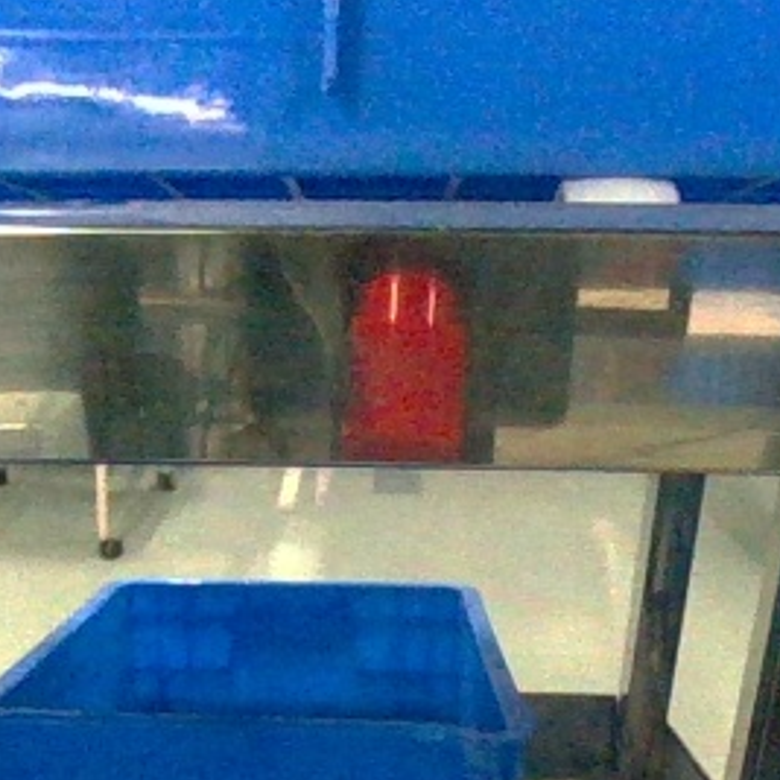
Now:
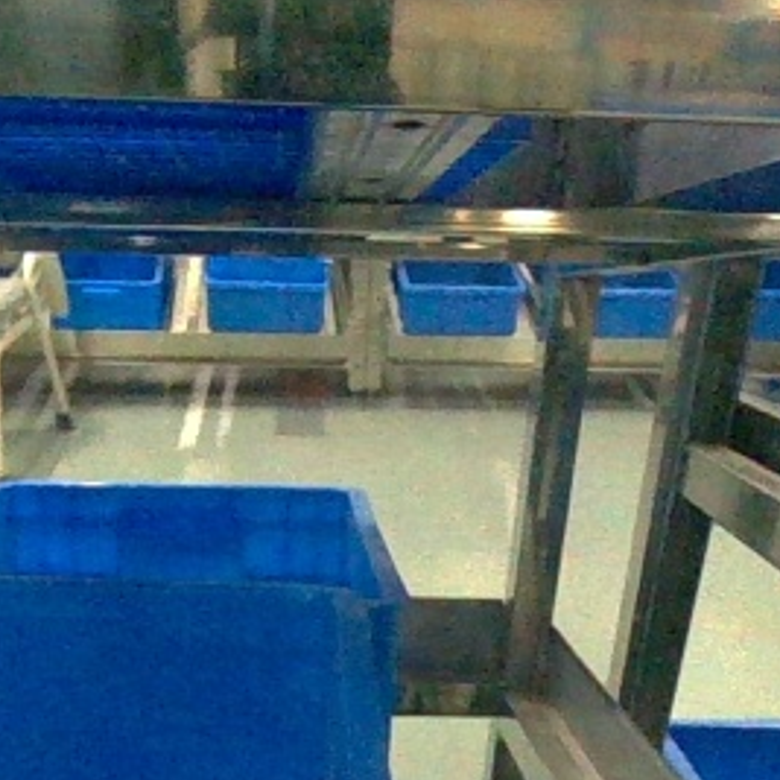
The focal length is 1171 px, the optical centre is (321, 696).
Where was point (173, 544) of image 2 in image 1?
[286, 641]
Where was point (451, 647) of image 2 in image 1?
[560, 741]
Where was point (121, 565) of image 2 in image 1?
[235, 661]
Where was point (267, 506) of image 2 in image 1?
[379, 604]
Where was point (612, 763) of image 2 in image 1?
out of view
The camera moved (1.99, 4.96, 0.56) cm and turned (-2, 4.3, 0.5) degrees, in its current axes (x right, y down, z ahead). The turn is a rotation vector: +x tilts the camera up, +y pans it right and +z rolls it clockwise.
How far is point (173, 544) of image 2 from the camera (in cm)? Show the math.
In image 1: (286, 641)
Lens distortion: small
With the camera's turn undone = (286, 641) rotated by (2, -4.3, -0.5) degrees = (197, 600)
Shift in y = 600 - 544 = 56 px
Pixels from centre = 600 - 696 = -96 px
Depth = (focal length * move down - pixels from centre * move ahead) / shift = (1171 * 4.96 - (-96) * 0.56) / 56 = (5808.16 - (-53.76)) / 56 = 5861.92 / 56 = 104.7 cm
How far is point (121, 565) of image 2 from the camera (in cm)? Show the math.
In image 1: (235, 661)
Lens distortion: small
With the camera's turn undone = (235, 661) rotated by (2, -4.3, -0.5) degrees = (145, 621)
Shift in y = 621 - 565 = 56 px
Pixels from centre = 621 - 696 = -75 px
Depth = (focal length * move down - pixels from centre * move ahead) / shift = (1171 * 4.96 - (-75) * 0.56) / 56 = (5808.16 - (-42)) / 56 = 5850.16 / 56 = 104.5 cm
